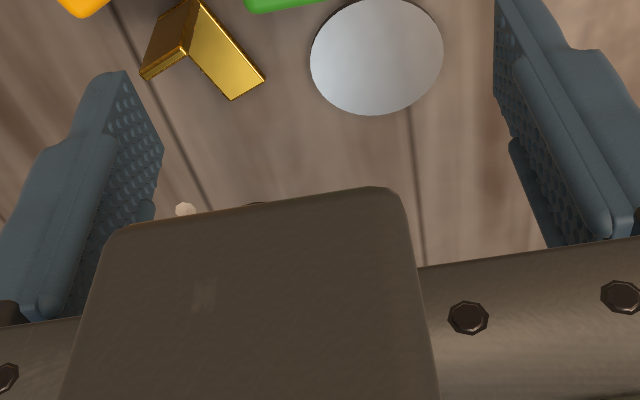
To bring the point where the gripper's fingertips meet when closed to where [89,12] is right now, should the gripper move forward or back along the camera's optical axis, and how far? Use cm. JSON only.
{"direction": "forward", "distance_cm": 8.3}

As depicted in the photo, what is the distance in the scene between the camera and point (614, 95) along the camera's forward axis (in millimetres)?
106

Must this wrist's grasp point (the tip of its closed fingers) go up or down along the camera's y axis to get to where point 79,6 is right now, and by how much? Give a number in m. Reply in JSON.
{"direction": "up", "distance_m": 0.047}

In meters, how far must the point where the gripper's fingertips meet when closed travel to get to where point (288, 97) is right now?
0.177

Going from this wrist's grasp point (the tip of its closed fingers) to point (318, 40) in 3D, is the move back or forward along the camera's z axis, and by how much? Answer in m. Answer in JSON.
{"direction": "forward", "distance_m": 0.145}

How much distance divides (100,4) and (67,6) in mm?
13

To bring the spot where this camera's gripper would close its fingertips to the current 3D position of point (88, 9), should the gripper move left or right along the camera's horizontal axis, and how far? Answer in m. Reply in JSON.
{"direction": "left", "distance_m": 0.094}

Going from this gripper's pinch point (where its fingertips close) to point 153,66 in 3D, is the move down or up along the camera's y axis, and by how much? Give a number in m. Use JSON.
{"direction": "up", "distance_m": 0.026}

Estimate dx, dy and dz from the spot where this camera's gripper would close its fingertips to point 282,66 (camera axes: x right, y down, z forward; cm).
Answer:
(-1.9, -4.1, 16.0)

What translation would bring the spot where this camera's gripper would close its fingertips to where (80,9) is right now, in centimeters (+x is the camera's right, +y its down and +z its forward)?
(-9.7, -4.6, 8.1)

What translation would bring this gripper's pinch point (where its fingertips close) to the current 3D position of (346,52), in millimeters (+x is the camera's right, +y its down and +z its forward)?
(16, -46, 150)

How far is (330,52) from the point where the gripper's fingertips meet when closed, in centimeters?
15.7

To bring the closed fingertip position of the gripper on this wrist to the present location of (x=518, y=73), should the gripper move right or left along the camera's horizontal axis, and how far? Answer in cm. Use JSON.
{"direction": "right", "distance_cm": 4.3}

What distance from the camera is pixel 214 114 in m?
0.336

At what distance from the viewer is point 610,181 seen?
92 millimetres

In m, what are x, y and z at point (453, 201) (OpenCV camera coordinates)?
(0.092, 0.001, 0.394)

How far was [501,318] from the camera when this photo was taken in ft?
0.222

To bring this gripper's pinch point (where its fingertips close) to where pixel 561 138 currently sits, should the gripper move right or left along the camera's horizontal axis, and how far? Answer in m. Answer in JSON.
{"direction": "right", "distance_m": 0.045}
